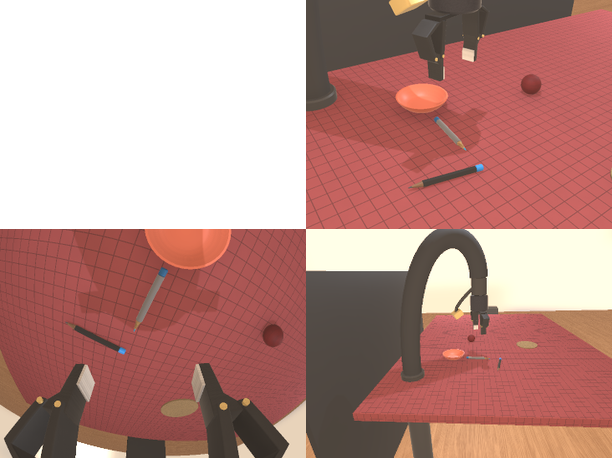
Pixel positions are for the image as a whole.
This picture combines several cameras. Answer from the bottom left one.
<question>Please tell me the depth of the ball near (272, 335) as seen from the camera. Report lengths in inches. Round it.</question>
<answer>Approximately 8 in.</answer>
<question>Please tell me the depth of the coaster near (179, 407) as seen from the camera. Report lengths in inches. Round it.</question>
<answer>Approximately 15 in.</answer>
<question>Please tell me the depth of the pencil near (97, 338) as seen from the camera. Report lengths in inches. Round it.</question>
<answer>Approximately 9 in.</answer>
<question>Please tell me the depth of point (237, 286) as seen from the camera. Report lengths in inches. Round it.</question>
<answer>Approximately 7 in.</answer>
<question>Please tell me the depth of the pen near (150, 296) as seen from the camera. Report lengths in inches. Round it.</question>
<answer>Approximately 8 in.</answer>
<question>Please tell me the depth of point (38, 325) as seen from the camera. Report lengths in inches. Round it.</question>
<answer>Approximately 9 in.</answer>
